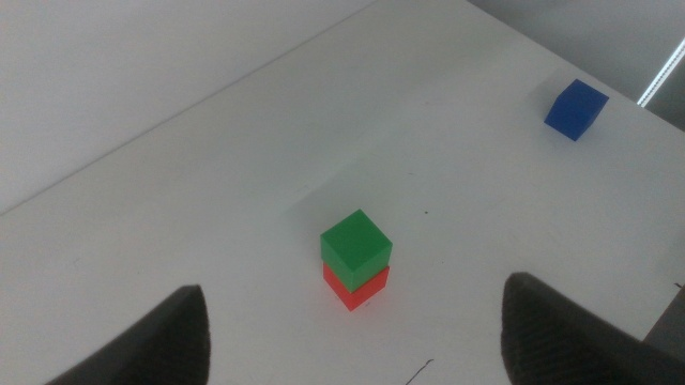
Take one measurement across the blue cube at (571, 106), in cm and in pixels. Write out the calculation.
Actual size ≈ 5.4 cm
Opposite edges: (558, 97), (593, 121)
Apparent size = √((593 - 558)² + (121 - 97)²) = 42 px
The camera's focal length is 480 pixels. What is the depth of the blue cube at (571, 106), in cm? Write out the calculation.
Depth = focal length · actual size / apparent size = 480 · 5.4 / 42 = 61.7 cm
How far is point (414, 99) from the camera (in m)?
0.729
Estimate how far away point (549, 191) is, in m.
0.622
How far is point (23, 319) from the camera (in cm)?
53.4
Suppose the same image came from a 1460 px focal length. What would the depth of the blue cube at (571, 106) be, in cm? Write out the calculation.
Depth = focal length · actual size / apparent size = 1460 · 5.4 / 42 = 187.7 cm
